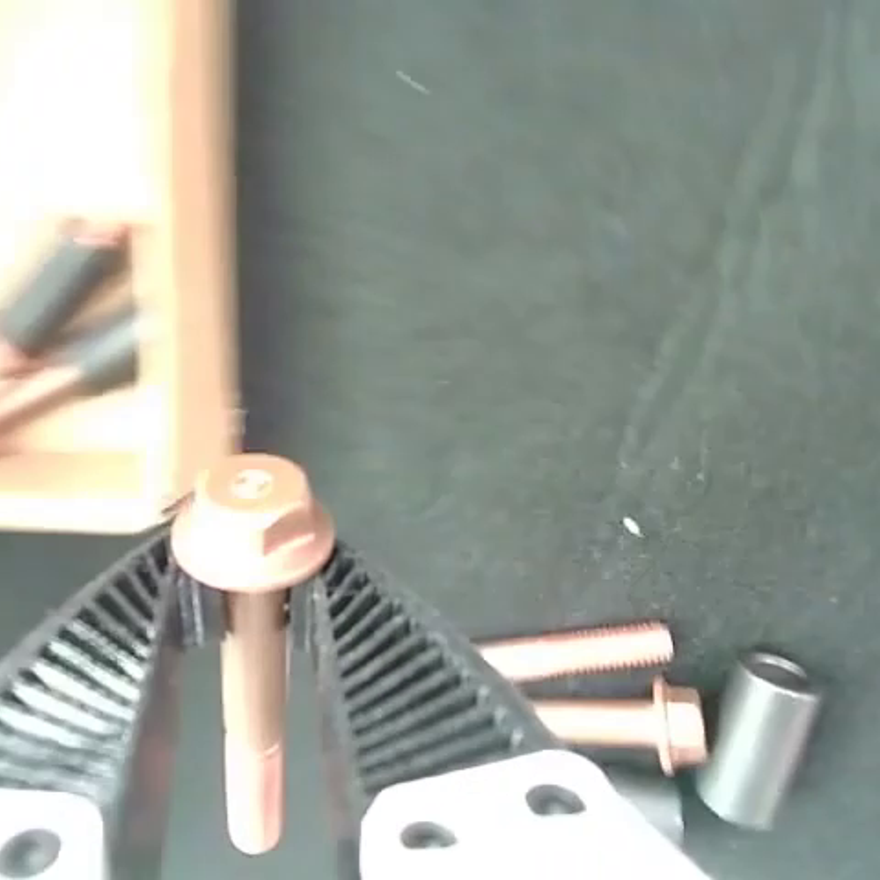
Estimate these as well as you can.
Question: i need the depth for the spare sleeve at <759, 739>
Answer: about 7.6 in

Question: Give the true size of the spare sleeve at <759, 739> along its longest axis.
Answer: about 1.6 in

